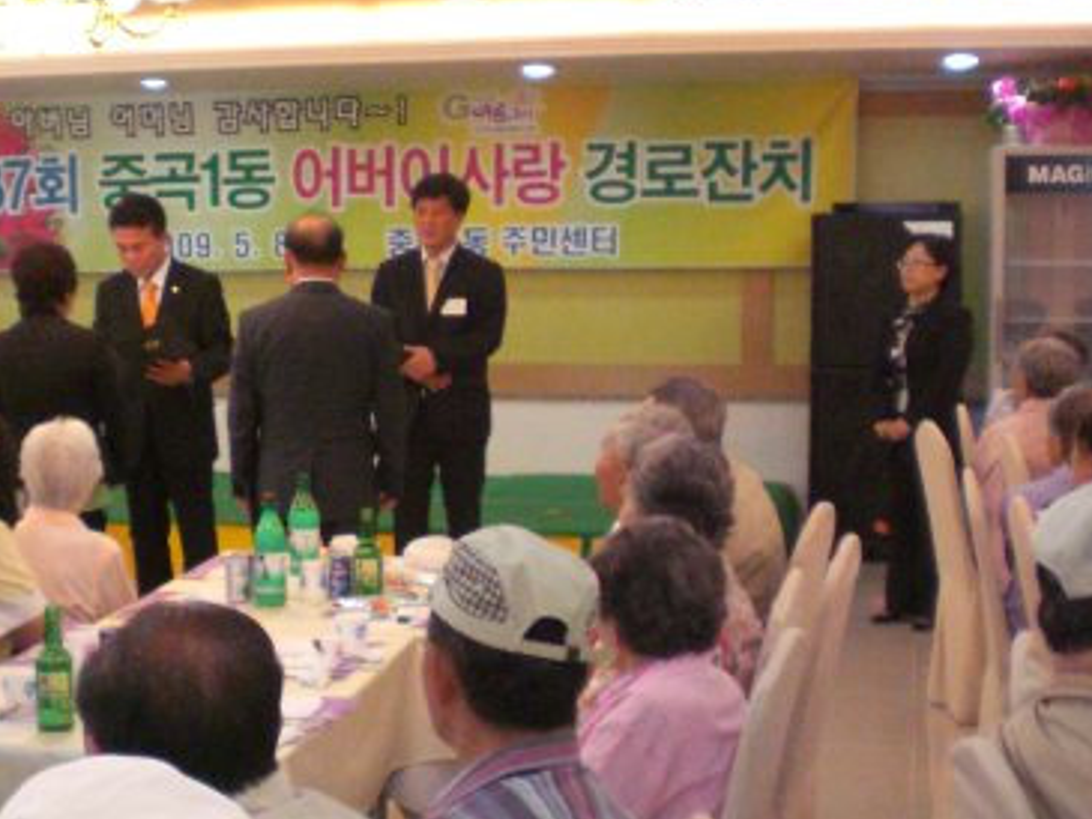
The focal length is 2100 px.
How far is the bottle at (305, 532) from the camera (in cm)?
531.4
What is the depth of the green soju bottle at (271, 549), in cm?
487.1
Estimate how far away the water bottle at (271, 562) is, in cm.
487.1
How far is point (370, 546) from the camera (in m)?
4.970
